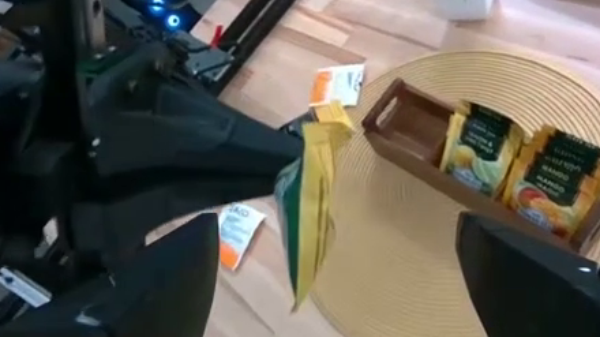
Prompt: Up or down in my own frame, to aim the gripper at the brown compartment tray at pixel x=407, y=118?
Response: down

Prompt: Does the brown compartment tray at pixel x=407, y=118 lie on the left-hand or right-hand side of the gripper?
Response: right

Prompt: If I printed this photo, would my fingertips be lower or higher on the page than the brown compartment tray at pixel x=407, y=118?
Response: lower

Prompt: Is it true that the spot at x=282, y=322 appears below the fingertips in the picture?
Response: yes

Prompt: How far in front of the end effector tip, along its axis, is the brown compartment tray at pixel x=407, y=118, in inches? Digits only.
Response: 16.5

